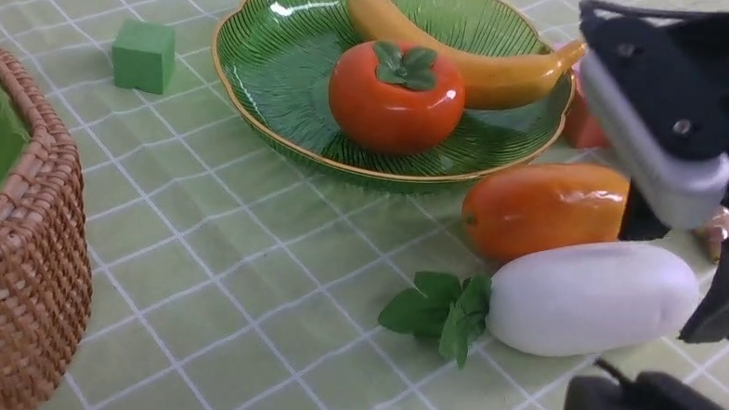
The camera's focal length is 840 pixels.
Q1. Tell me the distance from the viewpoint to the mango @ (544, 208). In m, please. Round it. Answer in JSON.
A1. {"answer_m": 0.45}

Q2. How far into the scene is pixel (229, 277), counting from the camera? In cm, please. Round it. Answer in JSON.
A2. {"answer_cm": 45}

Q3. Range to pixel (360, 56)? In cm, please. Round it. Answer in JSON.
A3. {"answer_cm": 52}

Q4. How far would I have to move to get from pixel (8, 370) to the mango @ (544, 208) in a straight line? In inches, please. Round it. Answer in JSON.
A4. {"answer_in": 11}

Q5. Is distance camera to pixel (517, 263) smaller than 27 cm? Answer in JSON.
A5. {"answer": false}

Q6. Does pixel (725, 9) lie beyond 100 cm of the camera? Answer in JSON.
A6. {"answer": false}

